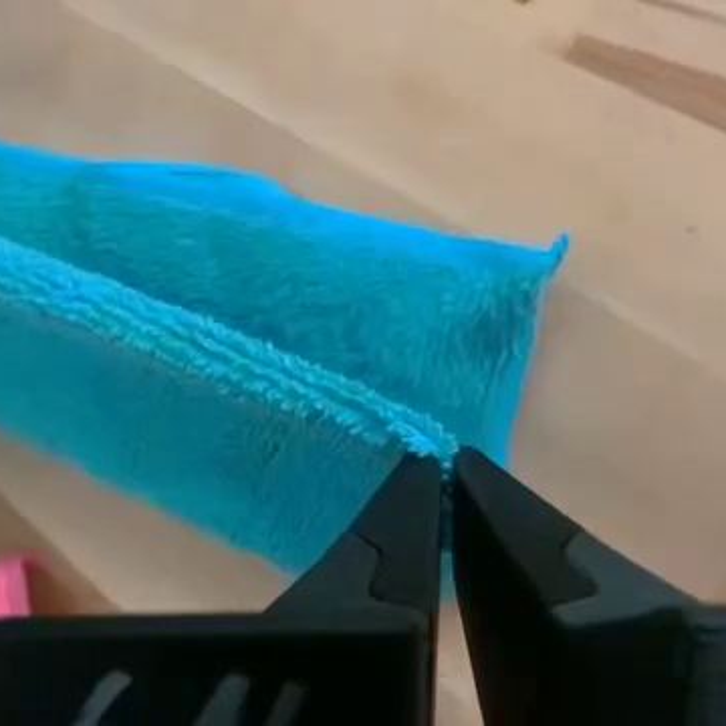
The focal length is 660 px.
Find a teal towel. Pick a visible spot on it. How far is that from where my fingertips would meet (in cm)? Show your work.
Where the fingertips would meet: pixel (445, 477), depth ≈ 10.9 cm
Teal towel: pixel (372, 333), depth ≈ 15.2 cm
Ahead = object depth - fingertip depth = 15.2 - 10.9 = 4.3 cm
Right of the fingertips ≈ -1.3 cm
Down from the fingertips ≈ -2.6 cm
Distance = √(ahead² + right² + down²) = √(4.3² + (-1.3)² + (-2.6)²) = 5.2 cm
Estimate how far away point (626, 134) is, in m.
0.14
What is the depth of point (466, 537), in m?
0.09
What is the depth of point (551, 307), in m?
0.15
